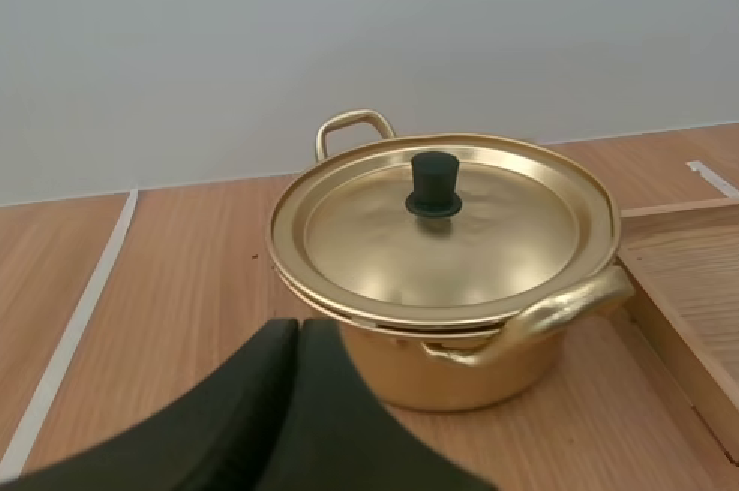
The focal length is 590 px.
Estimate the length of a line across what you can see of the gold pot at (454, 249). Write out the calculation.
Physical size ~ 18.7 cm
Opposite edges: (335, 117), (553, 361)
Size in pixels = sqrt((553 - 335)**2 + (361 - 117)**2) = 327 px
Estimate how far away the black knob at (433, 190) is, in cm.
27.7
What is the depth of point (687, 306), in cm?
30.8
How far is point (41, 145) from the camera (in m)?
0.460
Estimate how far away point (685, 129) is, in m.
0.507
